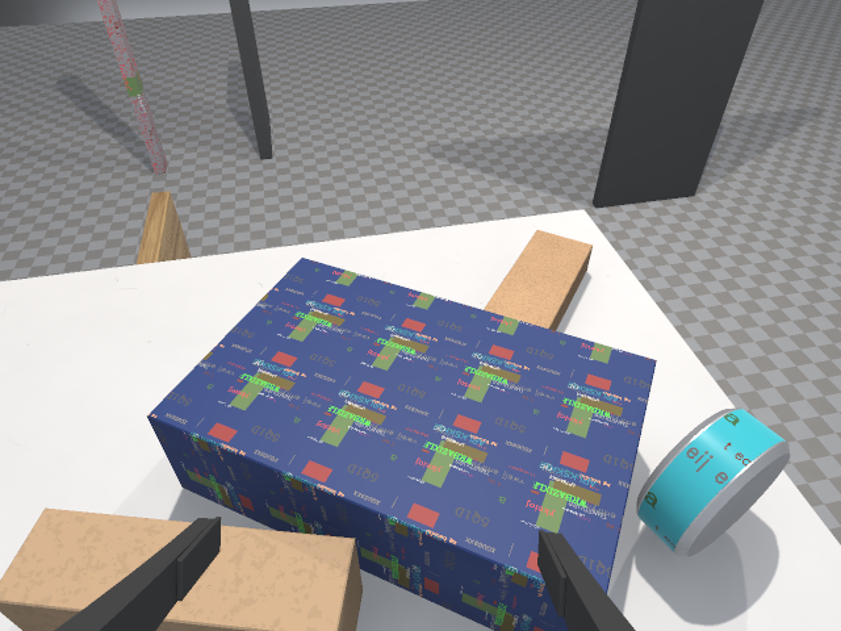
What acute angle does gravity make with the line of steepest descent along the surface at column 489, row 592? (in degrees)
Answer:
0
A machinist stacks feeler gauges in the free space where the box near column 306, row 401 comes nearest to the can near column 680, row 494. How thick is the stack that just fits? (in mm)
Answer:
9
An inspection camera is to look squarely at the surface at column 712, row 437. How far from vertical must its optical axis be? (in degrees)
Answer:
14
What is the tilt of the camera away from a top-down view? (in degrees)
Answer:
47
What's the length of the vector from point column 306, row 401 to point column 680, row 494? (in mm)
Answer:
203
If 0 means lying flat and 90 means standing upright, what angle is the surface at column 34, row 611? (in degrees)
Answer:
89
